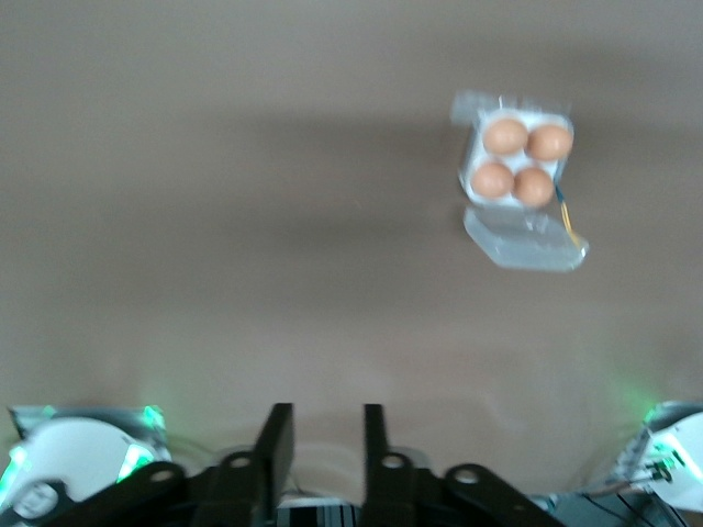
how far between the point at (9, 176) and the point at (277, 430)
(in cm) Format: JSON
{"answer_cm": 45.9}
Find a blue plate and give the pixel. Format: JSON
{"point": null}
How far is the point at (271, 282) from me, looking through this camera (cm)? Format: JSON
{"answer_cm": 53.1}
